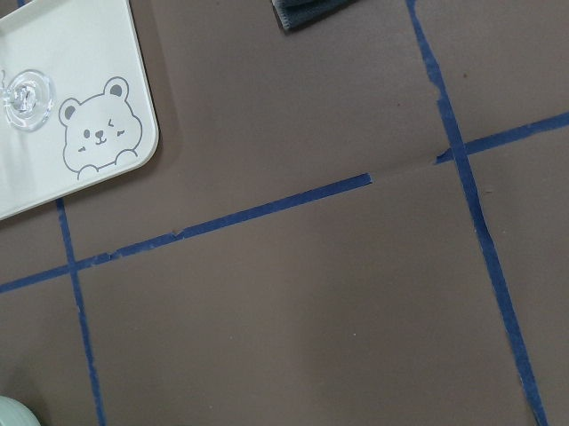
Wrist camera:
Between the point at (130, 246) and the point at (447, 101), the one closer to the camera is the point at (447, 101).
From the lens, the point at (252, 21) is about 15.3 inches away.
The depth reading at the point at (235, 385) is 14.9 inches.
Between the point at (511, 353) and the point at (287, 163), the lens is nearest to the point at (511, 353).
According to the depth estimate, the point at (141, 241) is 16.4 inches from the camera.
